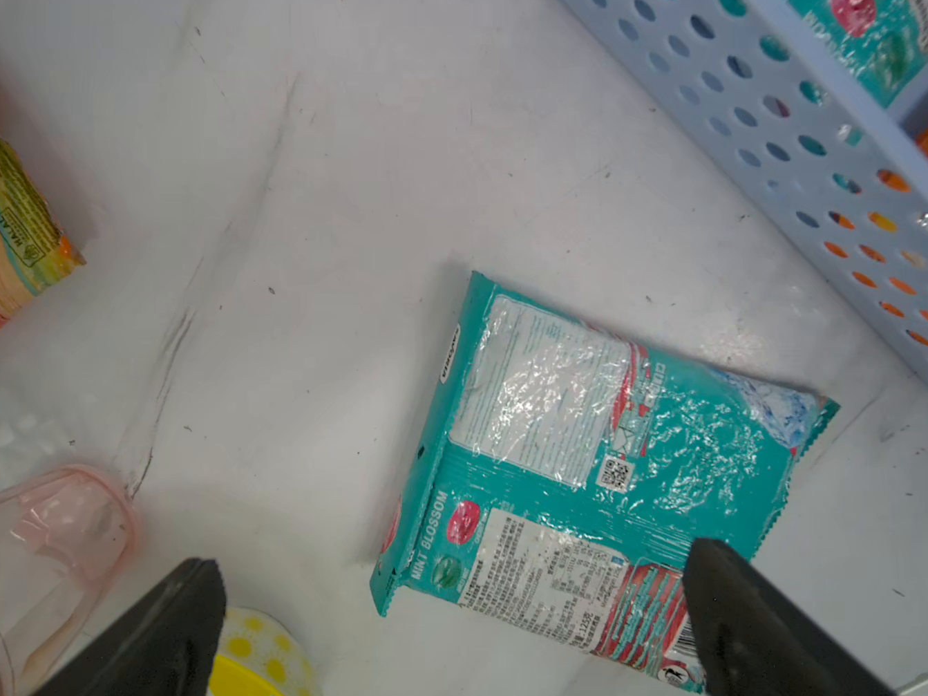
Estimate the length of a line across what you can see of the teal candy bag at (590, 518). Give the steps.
Real size ≈ 12.4 cm
Edges: (548, 637), (651, 350)
Size in the image = √((651 - 548)² + (637 - 350)²) = 305 px
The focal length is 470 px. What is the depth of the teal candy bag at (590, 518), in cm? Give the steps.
Depth = focal length · real size / size in the image = 470 · 12.4 / 305 = 19.1 cm
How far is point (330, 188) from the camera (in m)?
0.19
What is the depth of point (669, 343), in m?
0.20
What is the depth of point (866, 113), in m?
0.11
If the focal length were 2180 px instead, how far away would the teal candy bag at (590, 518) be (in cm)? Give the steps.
Depth = focal length · real size / size in the image = 2180 · 12.4 / 305 = 88.6 cm
